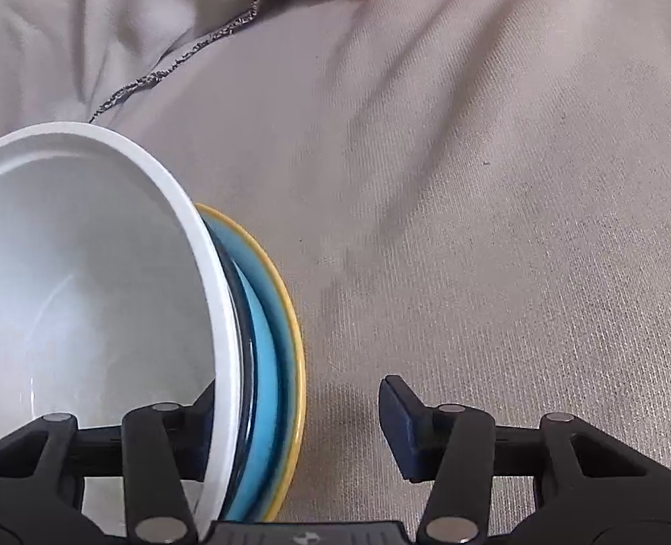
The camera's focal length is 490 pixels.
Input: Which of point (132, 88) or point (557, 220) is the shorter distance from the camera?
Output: point (557, 220)
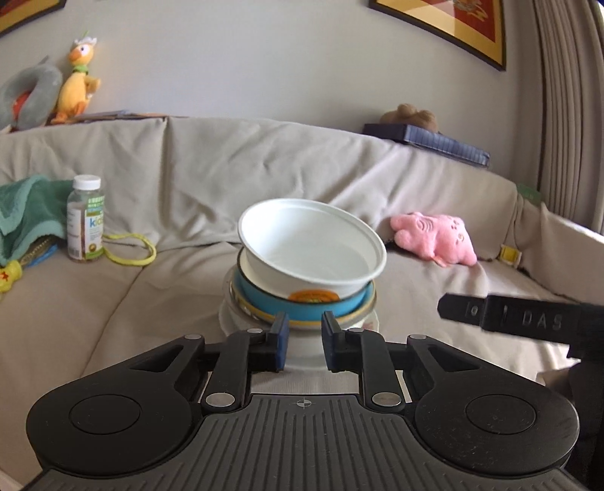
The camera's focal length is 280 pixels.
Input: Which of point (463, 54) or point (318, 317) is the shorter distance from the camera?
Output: point (318, 317)
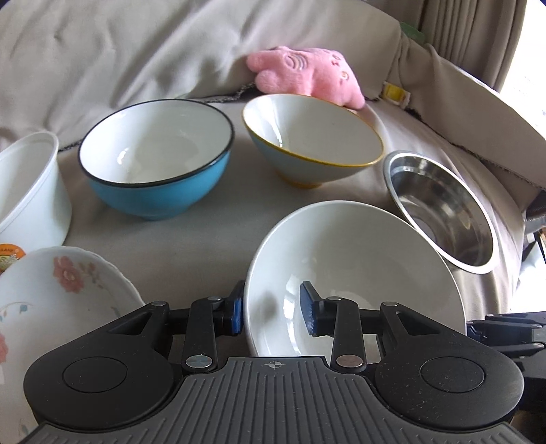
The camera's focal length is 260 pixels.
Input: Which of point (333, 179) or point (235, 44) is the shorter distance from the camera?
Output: point (333, 179)
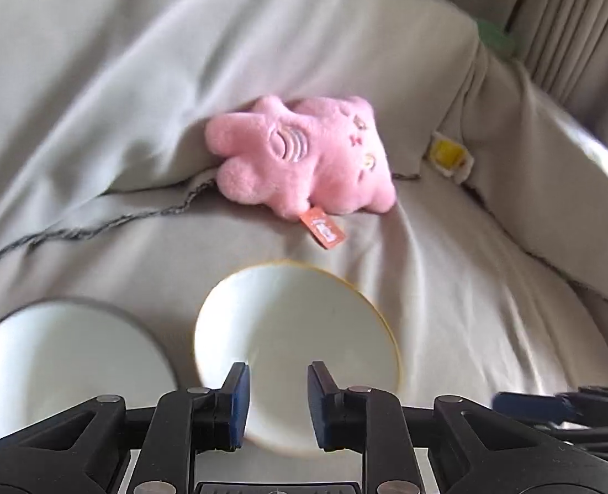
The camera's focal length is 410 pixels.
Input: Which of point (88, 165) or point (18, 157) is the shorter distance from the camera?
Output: point (18, 157)
